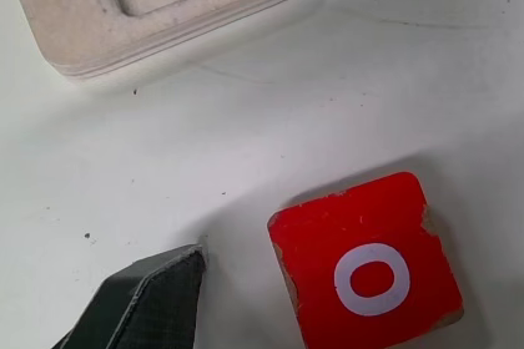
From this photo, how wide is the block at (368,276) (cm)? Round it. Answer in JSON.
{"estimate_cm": 3}
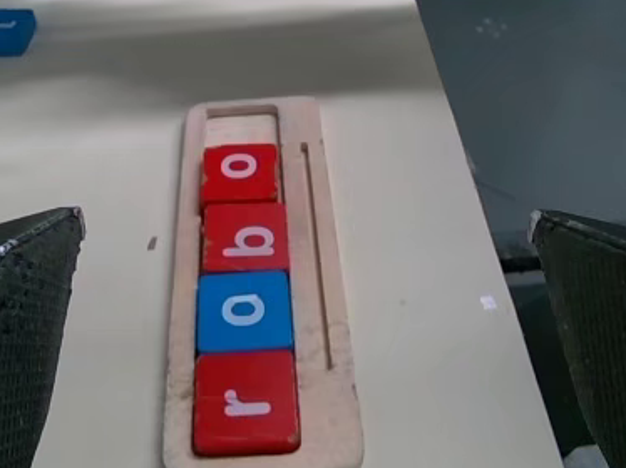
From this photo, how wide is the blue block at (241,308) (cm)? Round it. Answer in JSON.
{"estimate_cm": 3}
